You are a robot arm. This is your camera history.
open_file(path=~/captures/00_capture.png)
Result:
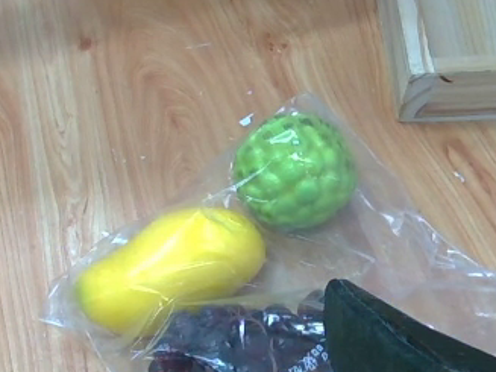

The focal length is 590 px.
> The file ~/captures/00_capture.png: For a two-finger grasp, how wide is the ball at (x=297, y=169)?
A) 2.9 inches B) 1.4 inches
A) 2.9 inches
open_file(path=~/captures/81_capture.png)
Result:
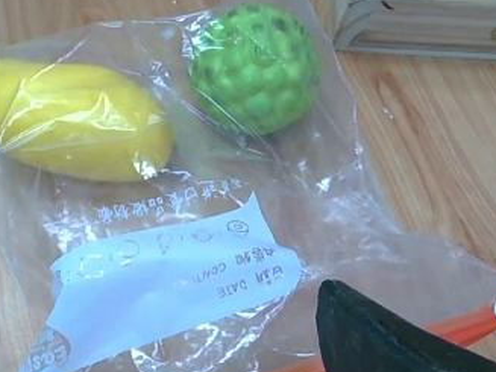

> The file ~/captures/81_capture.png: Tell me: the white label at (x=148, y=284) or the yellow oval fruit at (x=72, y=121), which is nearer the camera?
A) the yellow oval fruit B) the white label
B) the white label
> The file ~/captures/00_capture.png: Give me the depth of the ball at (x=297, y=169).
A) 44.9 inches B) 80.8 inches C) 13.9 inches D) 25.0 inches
C) 13.9 inches
